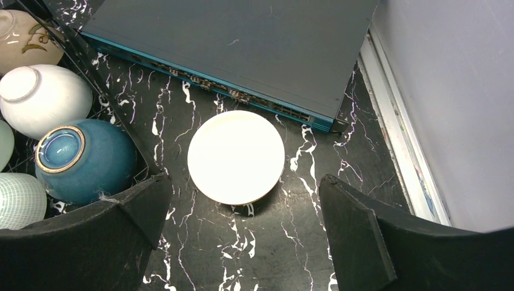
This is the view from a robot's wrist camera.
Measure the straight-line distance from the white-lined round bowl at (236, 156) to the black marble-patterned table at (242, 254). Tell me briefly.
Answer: Around 13.5 centimeters.
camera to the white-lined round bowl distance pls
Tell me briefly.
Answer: It's 31.9 centimeters away.
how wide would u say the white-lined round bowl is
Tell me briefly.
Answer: Around 11.8 centimeters across.
